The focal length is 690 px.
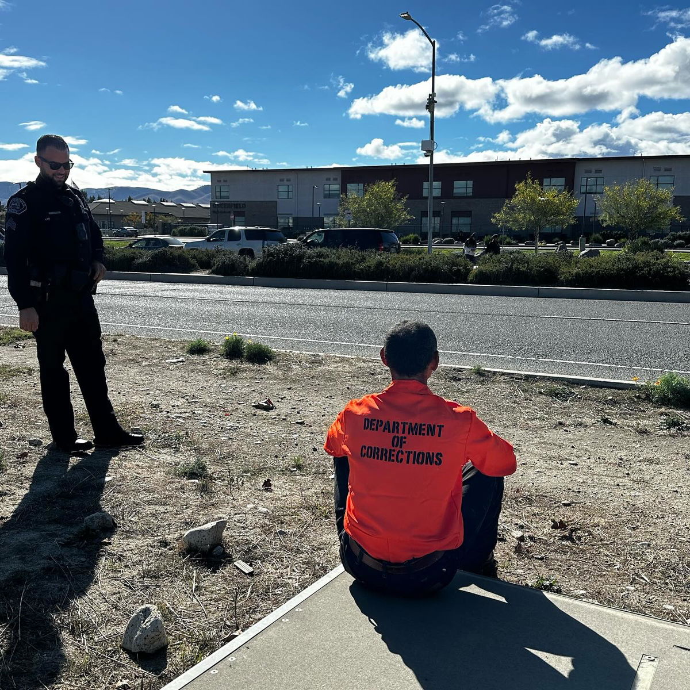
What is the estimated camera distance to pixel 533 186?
51.7 m

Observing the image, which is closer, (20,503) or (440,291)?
(20,503)

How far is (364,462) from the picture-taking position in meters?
2.63

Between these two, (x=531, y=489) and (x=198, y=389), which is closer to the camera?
(x=531, y=489)

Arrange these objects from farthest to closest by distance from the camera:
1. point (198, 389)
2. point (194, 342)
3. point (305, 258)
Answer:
point (305, 258)
point (194, 342)
point (198, 389)

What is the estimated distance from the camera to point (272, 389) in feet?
20.5

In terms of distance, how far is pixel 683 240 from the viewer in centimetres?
5381

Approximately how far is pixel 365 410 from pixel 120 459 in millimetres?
2412

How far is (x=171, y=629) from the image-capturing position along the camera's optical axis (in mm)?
2637

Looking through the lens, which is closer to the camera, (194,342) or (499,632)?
(499,632)

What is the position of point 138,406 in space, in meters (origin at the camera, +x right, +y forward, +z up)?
(-1.69, 5.63, -0.50)

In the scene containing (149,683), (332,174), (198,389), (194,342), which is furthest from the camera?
(332,174)

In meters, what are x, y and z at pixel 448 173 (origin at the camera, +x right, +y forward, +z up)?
(10.57, 70.56, 17.51)

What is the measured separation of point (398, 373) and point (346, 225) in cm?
5767

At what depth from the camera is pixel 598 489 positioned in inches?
161

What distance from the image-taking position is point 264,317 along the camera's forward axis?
11.8m

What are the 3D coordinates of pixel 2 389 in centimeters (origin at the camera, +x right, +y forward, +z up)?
(-303, 609, -39)

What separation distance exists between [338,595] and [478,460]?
2.59 ft

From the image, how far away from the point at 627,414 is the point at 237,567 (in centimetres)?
366

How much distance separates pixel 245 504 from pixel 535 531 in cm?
156

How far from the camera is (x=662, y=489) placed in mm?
4055

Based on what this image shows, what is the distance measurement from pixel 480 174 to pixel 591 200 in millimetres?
10957

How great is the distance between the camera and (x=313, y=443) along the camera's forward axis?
4.88 meters
